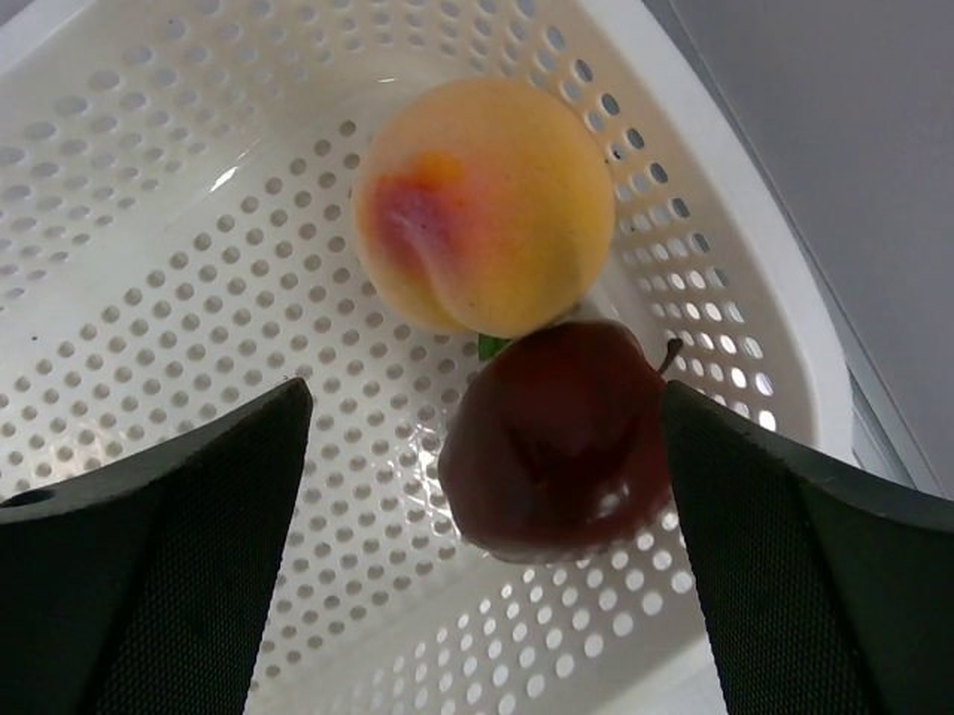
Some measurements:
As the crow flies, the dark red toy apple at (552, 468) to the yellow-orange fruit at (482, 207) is 7.5 cm.
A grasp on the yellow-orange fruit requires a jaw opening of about 7.1 cm.
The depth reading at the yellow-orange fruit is 14.1 cm.
